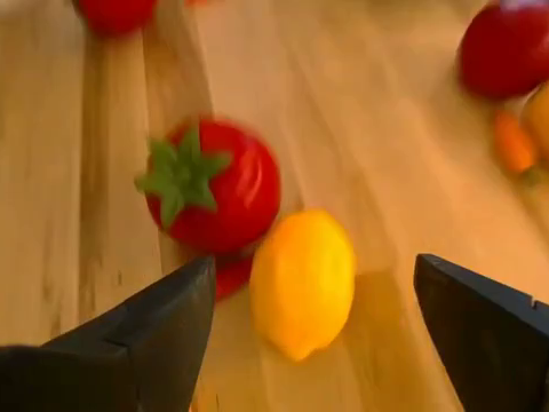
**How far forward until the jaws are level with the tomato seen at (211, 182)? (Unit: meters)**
Around 0.059 meters.

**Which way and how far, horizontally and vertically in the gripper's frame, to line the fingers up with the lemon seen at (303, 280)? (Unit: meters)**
0.004 meters to the left, 0.029 meters down.

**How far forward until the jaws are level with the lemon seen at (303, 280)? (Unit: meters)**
Around 0.041 meters.

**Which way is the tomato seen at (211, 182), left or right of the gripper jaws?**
Left.

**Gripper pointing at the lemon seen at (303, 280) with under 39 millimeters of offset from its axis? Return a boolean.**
True

